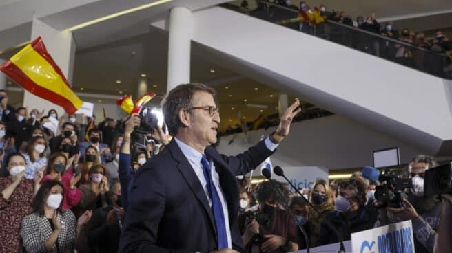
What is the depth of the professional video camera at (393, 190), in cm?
202.7
